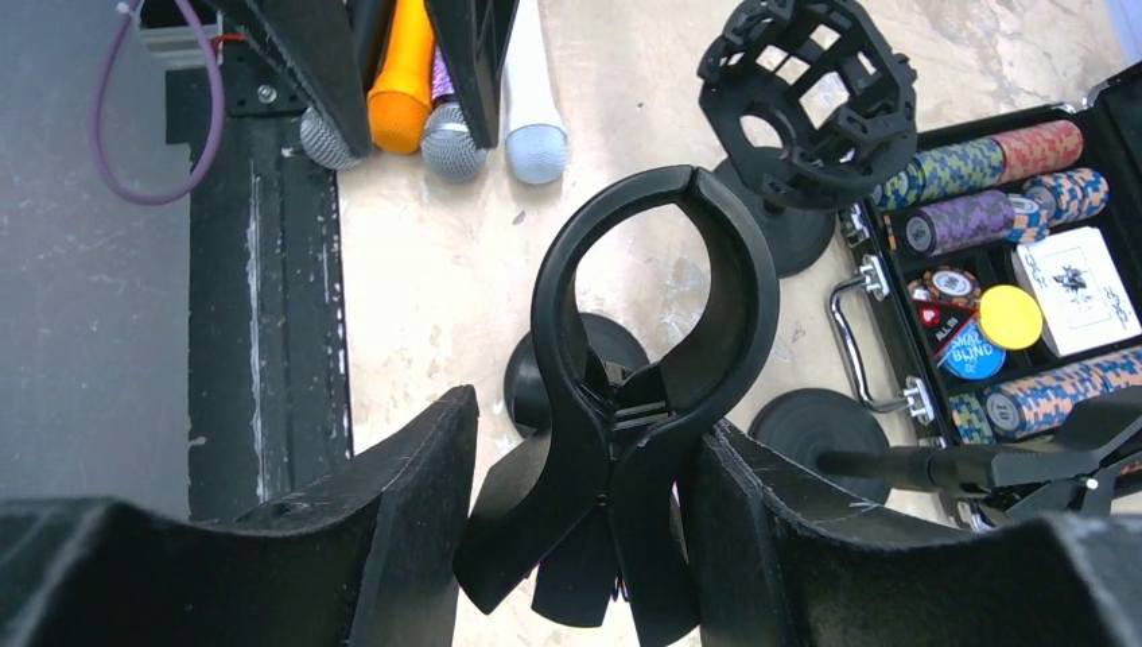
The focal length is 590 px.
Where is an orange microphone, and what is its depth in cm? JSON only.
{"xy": [401, 88], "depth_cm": 43.2}
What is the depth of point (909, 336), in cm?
42.4
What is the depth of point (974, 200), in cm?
44.3
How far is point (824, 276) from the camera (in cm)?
47.0
